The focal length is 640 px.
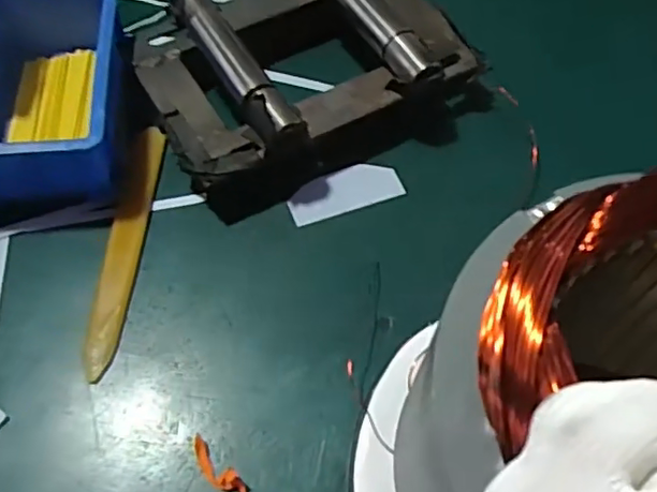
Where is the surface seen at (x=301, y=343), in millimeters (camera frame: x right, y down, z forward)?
(-15, 54, 349)

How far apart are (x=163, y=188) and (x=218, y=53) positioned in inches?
3.49

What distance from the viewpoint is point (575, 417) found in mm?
125

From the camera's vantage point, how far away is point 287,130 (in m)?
0.364

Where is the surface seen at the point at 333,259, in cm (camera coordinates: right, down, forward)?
(0.3, 0.8, 37.4)

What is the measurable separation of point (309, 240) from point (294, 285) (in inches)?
1.20

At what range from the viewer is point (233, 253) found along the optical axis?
1.244 ft

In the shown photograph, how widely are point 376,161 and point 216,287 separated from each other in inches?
5.17

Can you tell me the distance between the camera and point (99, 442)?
0.316 metres

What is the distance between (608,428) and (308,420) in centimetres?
22.3

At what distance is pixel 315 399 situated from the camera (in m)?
0.334

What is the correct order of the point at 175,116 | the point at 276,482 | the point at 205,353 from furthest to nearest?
the point at 175,116 → the point at 205,353 → the point at 276,482

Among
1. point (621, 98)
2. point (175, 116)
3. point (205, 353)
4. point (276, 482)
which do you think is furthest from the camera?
point (621, 98)

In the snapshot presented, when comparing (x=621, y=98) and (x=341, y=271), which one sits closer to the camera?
(x=341, y=271)

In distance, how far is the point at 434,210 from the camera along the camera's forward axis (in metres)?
0.394

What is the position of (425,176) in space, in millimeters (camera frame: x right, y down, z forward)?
(61, -44, 406)

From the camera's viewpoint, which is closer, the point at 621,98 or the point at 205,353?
the point at 205,353

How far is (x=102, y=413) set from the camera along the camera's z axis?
323 mm

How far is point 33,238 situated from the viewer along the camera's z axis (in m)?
0.384

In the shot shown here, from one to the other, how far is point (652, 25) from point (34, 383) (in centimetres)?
48.2

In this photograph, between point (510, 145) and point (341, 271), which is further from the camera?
point (510, 145)

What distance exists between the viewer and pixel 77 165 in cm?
37.9

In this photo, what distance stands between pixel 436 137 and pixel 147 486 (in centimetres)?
27.2
